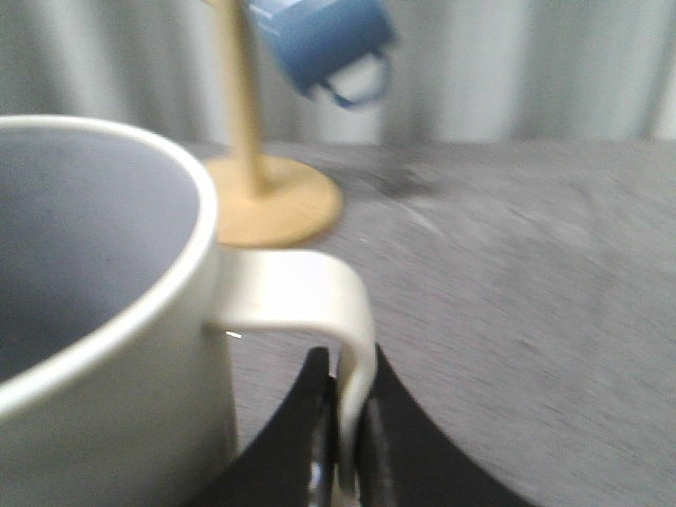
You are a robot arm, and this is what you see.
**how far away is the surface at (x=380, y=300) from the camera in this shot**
11.9 in

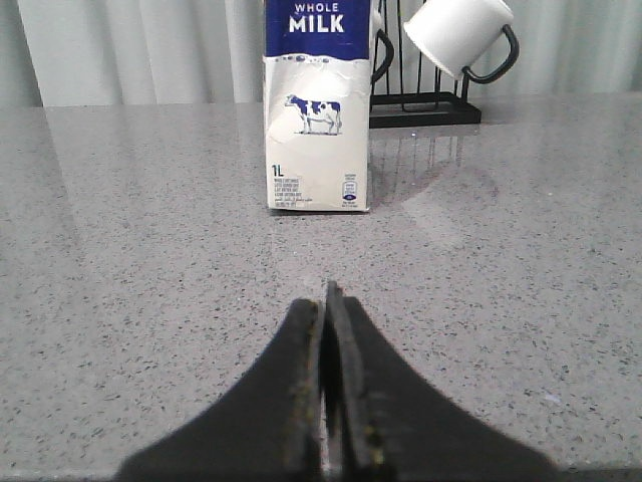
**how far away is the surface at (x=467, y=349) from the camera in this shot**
9.0 in

